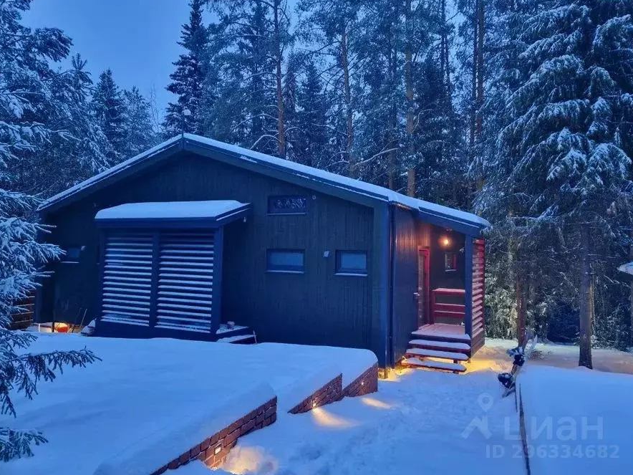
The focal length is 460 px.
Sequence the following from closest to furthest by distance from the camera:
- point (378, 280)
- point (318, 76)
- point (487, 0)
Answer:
point (378, 280), point (487, 0), point (318, 76)

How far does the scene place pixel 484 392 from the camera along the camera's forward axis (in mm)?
8246

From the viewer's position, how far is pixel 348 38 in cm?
1813

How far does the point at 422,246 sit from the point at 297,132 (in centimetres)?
1190

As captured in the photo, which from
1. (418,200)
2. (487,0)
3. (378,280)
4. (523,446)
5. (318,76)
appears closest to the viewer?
(523,446)

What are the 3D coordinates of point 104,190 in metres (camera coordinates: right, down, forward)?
(-5.61, -1.26, 12.34)

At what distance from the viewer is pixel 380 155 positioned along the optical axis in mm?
17406

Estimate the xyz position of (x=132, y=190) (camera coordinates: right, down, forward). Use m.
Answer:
(-4.79, -1.24, 12.14)

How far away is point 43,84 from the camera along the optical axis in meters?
17.0

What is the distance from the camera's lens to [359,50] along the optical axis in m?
17.6

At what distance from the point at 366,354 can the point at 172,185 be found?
665 centimetres

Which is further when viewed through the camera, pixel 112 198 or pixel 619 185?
pixel 112 198

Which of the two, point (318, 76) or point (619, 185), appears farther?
point (318, 76)

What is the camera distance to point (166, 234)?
10.6m

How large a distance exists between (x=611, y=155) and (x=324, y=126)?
15.2 metres

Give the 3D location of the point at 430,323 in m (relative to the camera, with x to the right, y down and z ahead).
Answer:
(3.23, 2.43, 13.10)

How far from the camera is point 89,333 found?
36.9ft

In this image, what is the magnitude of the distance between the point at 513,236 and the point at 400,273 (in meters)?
2.95

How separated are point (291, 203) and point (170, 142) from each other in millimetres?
3453

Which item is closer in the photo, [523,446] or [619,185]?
[523,446]

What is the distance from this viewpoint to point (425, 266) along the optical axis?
1286cm

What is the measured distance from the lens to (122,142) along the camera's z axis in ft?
91.2

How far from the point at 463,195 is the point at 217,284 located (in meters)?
11.8
